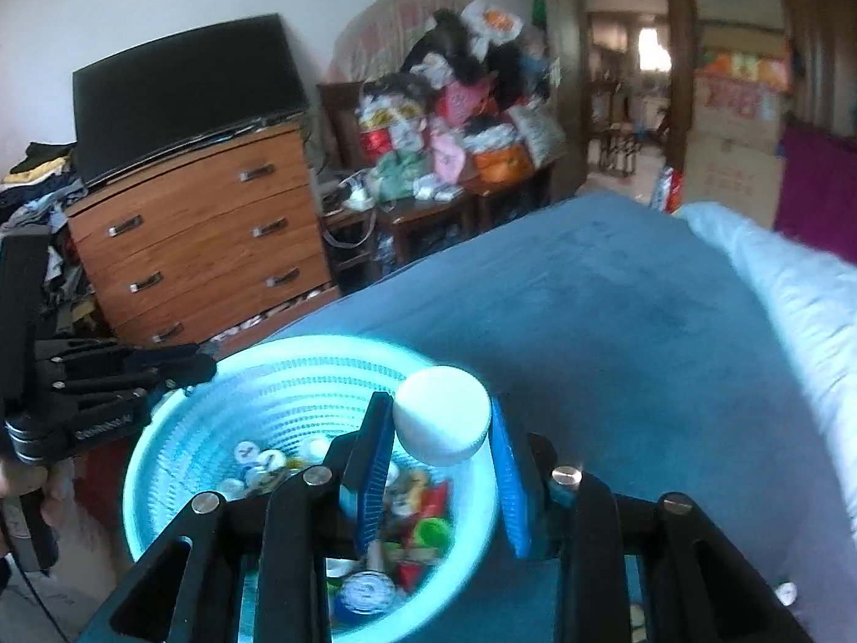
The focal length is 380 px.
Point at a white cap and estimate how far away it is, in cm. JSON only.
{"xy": [440, 404], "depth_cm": 12.1}
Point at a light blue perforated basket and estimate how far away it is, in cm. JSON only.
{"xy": [276, 393], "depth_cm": 41.8}
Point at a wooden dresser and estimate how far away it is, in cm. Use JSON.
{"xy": [204, 241], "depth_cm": 96.0}
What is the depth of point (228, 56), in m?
0.99
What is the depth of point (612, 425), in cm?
43.1
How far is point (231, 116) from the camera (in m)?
1.01
